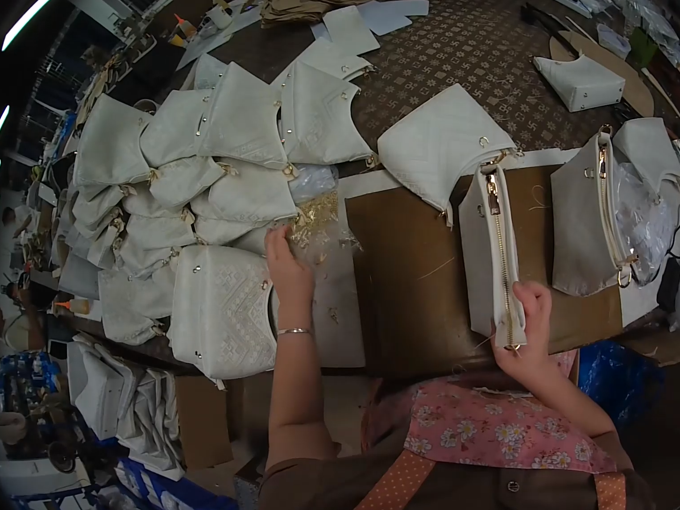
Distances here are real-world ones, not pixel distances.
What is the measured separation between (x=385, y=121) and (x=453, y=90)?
0.157 m

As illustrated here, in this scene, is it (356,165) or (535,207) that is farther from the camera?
(356,165)

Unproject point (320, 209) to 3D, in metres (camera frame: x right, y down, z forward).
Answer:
(-0.035, -0.082, 0.492)

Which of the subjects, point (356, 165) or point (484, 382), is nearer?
point (484, 382)

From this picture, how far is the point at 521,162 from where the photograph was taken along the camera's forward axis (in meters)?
0.395

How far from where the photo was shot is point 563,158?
1.155 feet

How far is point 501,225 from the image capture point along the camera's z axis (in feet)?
0.901

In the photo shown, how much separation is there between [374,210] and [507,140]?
0.270 metres

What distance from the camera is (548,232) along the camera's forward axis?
351 millimetres

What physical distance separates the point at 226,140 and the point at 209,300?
23.5cm

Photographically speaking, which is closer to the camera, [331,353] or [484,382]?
[484,382]

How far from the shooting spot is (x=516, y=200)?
38.8 centimetres

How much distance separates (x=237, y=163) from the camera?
426 mm

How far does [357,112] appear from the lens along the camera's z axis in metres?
0.534

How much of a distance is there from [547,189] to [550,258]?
11.9cm

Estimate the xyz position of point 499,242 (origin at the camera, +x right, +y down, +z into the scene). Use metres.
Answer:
(0.183, -0.015, 0.277)

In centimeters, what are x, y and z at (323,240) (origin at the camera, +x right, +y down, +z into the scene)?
(-2.9, -2.5, 48.3)

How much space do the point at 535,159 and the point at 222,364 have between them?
2.048 feet

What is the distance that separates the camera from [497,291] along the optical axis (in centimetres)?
26.1

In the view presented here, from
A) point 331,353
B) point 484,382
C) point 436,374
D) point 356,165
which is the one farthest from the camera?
point 356,165

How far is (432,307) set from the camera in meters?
0.395

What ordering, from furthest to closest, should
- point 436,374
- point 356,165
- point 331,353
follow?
1. point 356,165
2. point 331,353
3. point 436,374

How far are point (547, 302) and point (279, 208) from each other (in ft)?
1.400
